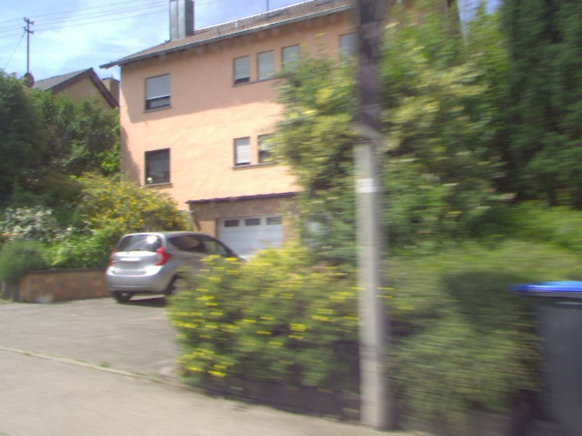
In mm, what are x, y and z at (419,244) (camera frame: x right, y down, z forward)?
(1231, 243, 4731)

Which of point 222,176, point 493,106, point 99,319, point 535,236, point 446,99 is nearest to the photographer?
point 535,236

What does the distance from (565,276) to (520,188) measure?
2.72 m

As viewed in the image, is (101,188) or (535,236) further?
(101,188)

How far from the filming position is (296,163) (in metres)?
6.34

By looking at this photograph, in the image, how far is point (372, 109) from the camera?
3.52 m

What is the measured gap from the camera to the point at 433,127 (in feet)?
17.8

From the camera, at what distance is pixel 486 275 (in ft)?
13.3

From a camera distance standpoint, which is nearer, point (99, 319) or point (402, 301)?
point (402, 301)

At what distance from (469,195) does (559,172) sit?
6.05ft

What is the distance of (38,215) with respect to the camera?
467 inches

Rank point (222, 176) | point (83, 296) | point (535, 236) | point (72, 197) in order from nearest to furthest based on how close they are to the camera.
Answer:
point (535, 236) → point (83, 296) → point (72, 197) → point (222, 176)

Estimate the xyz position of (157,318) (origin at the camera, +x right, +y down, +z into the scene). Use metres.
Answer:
(-2.26, 1.64, 8.37)

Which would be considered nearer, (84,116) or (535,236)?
(535,236)

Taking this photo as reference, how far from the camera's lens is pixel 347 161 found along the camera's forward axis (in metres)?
5.99

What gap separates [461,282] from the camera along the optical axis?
397cm

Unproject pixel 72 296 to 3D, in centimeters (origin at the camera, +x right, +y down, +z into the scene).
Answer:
(-498, 172, 1125)

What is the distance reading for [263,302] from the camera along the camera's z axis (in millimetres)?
4346

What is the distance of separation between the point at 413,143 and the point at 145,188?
40.3ft

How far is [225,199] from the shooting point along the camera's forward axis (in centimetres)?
1742

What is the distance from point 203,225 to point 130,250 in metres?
5.38

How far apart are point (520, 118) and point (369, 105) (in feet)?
13.0

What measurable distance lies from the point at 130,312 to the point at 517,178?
22.3 ft
